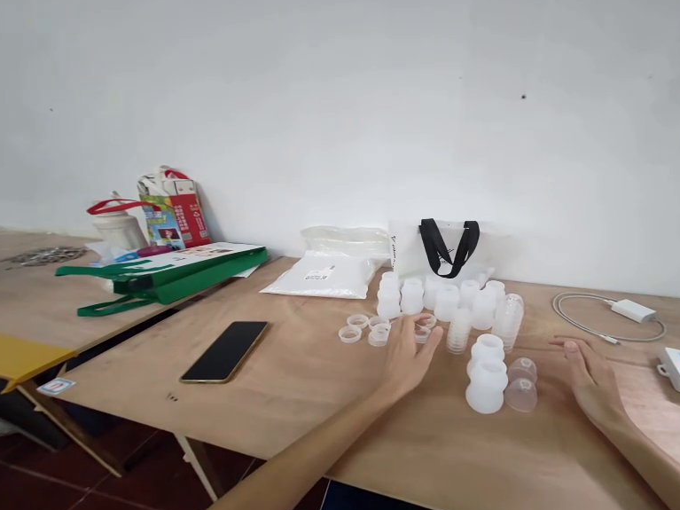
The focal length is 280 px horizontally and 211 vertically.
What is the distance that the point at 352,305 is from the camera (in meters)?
0.703

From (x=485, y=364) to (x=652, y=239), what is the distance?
58.4 centimetres

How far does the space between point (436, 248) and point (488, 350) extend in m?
0.271

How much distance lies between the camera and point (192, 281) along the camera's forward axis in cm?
83.7

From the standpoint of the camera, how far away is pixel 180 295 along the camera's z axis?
817 millimetres

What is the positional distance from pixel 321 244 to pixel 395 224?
14.07 inches

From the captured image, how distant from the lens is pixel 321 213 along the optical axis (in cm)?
89.4

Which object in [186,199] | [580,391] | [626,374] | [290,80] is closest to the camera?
[580,391]

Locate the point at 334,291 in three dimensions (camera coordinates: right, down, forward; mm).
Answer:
(-5, 114, 712)

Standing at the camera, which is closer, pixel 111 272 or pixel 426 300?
pixel 426 300

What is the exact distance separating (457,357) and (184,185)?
0.994 metres

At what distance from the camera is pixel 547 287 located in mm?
664

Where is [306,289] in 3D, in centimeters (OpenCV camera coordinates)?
(-7.6, 11.3, 75.5)

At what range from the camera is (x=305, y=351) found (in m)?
0.565

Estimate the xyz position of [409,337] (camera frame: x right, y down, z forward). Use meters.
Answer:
(0.107, 0.163, 0.421)

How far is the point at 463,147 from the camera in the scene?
59.0 cm

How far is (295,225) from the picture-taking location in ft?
3.154

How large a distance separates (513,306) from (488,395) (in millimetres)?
179

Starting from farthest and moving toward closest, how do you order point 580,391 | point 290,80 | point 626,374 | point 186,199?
point 186,199
point 290,80
point 626,374
point 580,391

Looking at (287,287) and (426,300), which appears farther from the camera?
(287,287)

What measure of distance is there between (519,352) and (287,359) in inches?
16.71

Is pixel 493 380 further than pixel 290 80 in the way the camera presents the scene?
No

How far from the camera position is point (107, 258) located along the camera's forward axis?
2.824 ft
